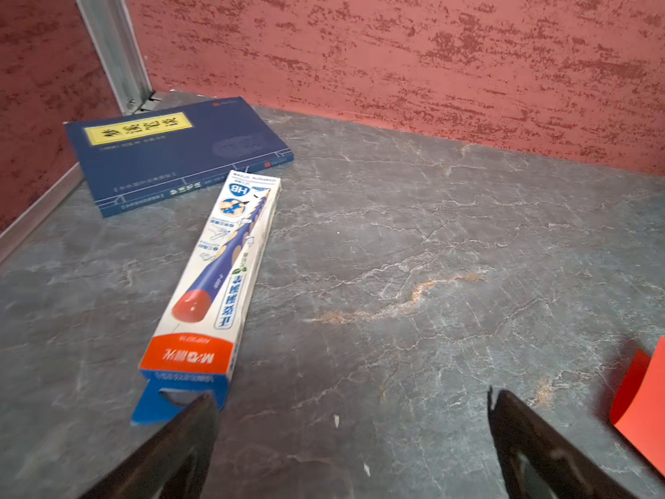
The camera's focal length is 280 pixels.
Prompt: distance from camera to the surface at (502, 243) (millimetres)?
Response: 291

Prompt: distance from camera to the surface at (390, 353) (millimetres)?
Response: 204

Prompt: distance from camera to the surface at (171, 124) (millimetres)?
Response: 327

